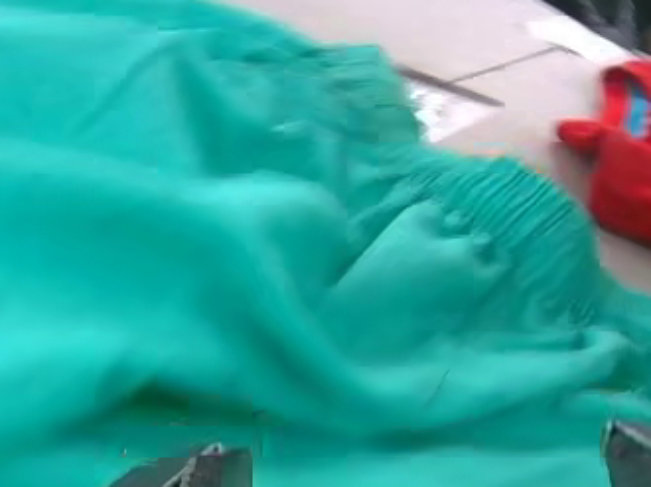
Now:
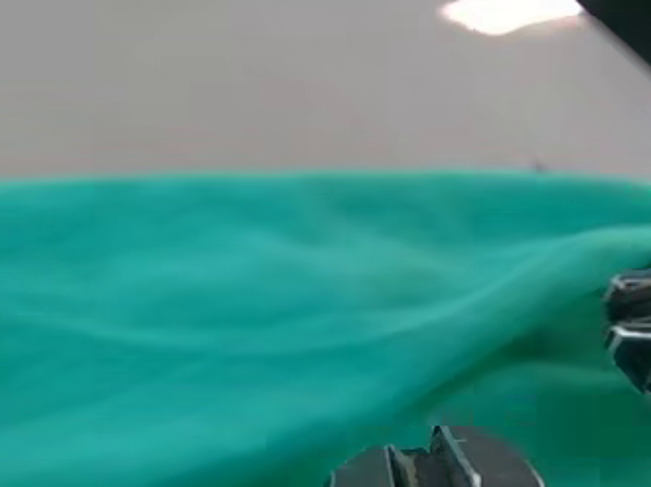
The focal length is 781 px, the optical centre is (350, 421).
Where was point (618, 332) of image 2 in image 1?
moved
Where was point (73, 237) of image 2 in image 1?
hidden
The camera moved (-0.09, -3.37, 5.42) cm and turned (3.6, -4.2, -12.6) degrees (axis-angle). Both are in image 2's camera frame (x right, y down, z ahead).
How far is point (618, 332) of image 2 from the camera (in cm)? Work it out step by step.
In image 1: it moved, so can't triangulate
Estimated depth ≈ 13.8 cm
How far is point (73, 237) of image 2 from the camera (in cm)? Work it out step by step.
In image 1: hidden, so can't triangulate
Estimated depth ≈ 17.2 cm
